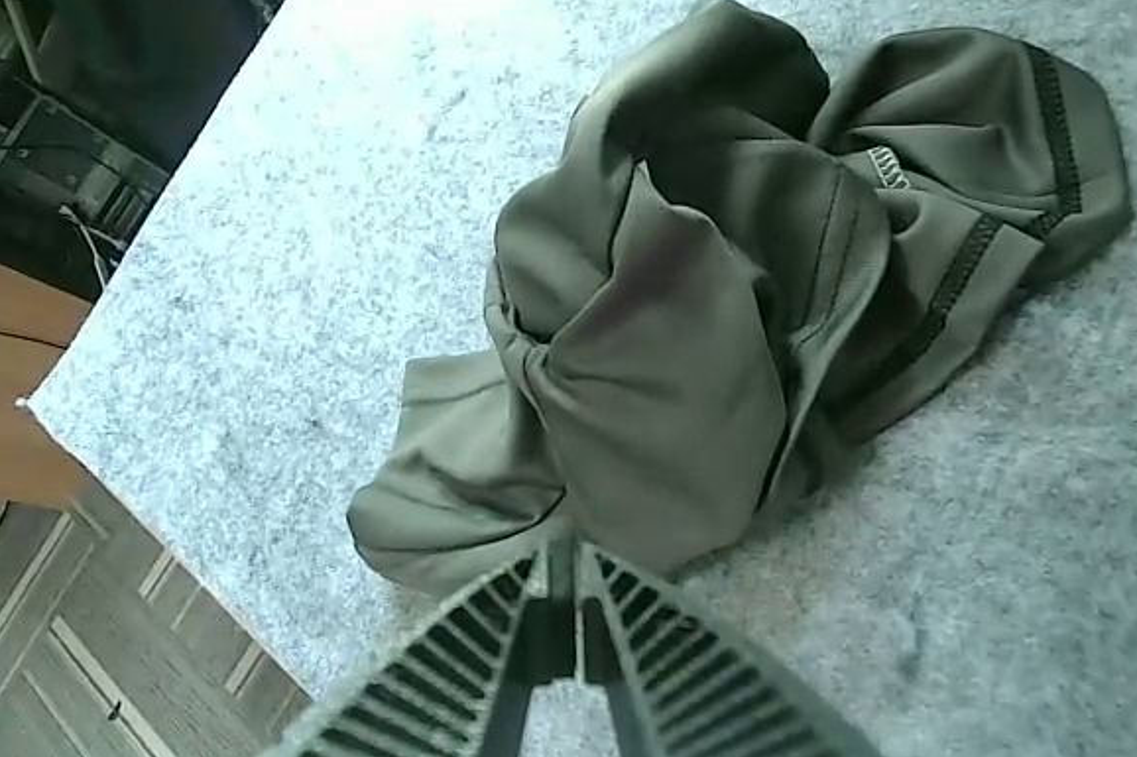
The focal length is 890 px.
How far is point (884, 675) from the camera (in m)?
0.25
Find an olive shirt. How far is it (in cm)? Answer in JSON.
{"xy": [764, 252], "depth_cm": 24.2}
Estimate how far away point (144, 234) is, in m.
0.43
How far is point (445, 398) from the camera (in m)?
0.33
